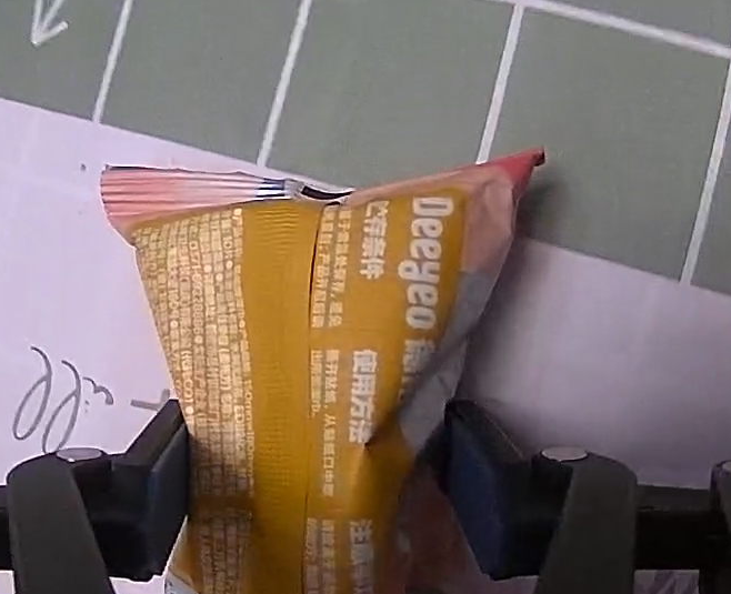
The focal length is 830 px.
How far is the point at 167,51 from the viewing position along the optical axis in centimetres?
18.7

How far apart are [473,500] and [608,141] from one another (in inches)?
3.16

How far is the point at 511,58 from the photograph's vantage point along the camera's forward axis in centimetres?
16.6

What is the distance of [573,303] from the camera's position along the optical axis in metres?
0.165

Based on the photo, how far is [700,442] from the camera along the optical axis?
159 mm

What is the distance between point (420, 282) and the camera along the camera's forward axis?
130mm

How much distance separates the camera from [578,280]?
164mm

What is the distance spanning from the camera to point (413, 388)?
0.425 feet

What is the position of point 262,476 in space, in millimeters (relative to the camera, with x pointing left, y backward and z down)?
(16, -131, 29)

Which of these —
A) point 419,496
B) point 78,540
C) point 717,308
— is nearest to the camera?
point 78,540

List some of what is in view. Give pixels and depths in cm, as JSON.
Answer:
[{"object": "snack packet", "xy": [326, 359], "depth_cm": 13.0}]

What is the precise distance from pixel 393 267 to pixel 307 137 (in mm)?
59

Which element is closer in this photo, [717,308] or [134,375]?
[717,308]

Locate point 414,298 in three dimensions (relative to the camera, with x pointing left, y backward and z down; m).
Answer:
(-0.008, -0.129, 0.000)

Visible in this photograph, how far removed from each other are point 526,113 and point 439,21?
0.090ft

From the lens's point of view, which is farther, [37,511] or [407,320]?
[407,320]

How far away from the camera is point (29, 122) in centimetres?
19.8

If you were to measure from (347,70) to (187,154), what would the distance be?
42mm
